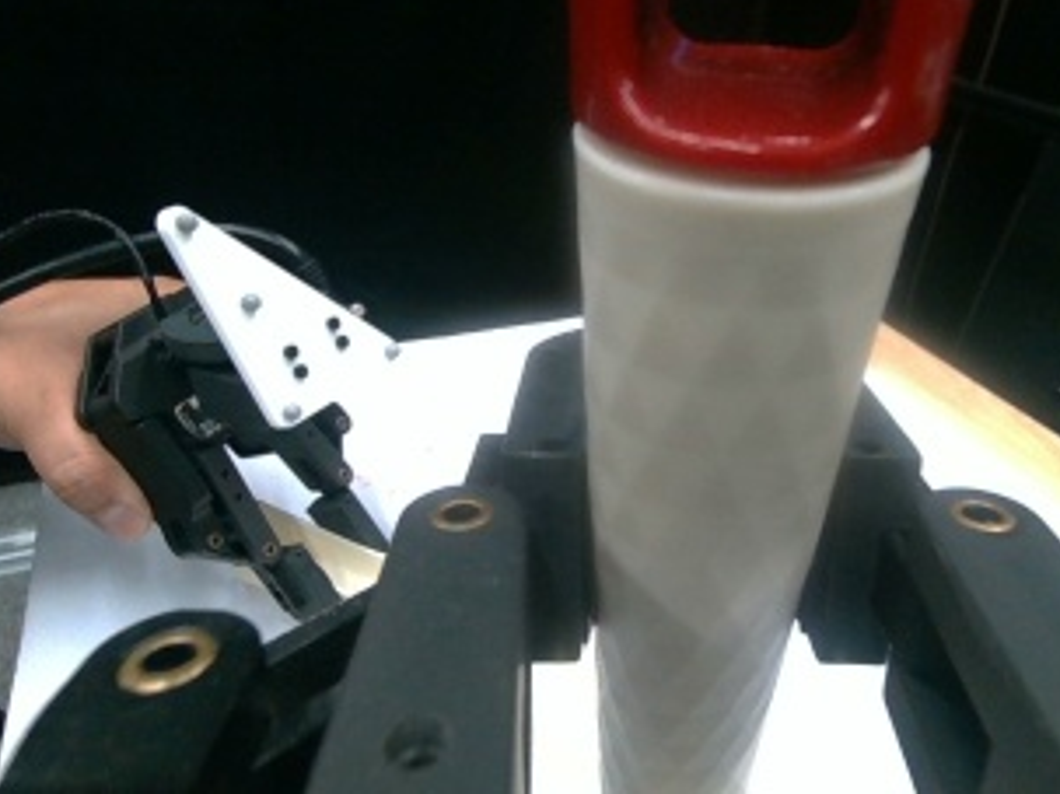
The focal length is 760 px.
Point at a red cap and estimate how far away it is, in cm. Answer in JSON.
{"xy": [771, 61], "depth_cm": 5.6}
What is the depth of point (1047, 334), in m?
1.460
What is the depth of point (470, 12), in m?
1.084
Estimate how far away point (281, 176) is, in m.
1.086
